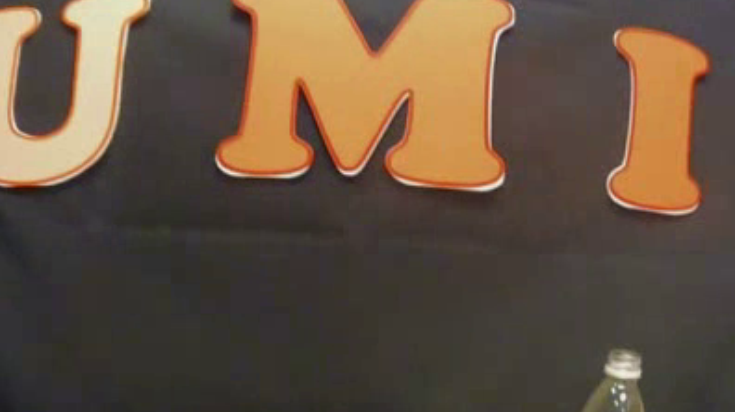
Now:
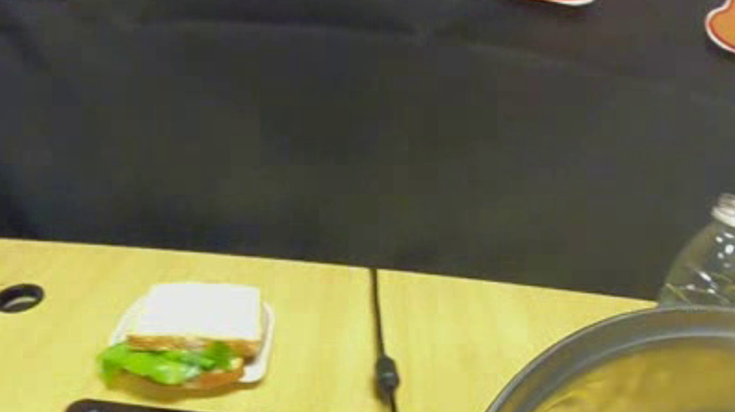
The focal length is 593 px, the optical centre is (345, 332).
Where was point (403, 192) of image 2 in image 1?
[351, 377]
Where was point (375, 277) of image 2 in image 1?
out of view
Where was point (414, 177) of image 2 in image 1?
[359, 363]
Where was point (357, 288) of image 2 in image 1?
out of view
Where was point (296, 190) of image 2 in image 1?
[255, 380]
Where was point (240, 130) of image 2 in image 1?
[203, 328]
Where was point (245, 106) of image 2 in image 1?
[207, 306]
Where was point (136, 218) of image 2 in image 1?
[113, 406]
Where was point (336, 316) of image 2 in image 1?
out of view
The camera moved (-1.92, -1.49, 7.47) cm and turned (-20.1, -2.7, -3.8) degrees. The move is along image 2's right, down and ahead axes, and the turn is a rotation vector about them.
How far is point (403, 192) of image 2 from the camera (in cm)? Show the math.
In image 1: (351, 377)
Lens distortion: too large to triangulate
Depth by eye ≈ 66.5 cm
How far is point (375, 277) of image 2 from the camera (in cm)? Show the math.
In image 1: out of view, so can't triangulate
Depth by eye ≈ 70.0 cm
